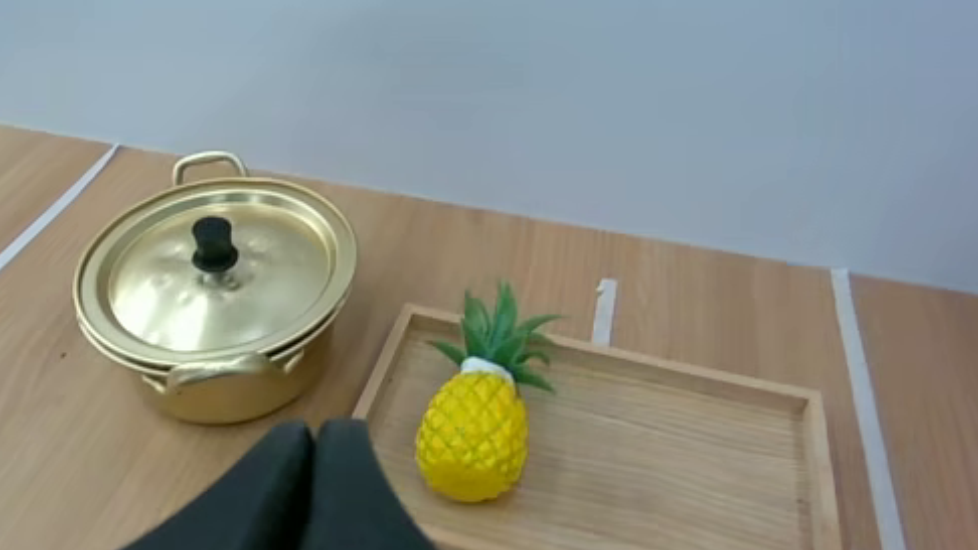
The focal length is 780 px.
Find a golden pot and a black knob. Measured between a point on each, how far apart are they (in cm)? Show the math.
Golden pot: pixel (214, 299), depth ≈ 45.1 cm
Black knob: pixel (214, 242), depth ≈ 45.4 cm
Offset across the image ≈ 3.3 cm
Depth offset = 45.4 - 45.1 = 0.3 cm
Distance = √(offset across the image² + depth offset²) = √(3.3² + 0.3²) = 3.3 cm
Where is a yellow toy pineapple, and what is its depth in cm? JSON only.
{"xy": [473, 426], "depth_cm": 39.2}
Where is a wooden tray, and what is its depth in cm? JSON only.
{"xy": [705, 504], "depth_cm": 42.0}
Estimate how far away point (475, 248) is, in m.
0.60
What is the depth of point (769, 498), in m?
0.42
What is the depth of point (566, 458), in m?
0.45
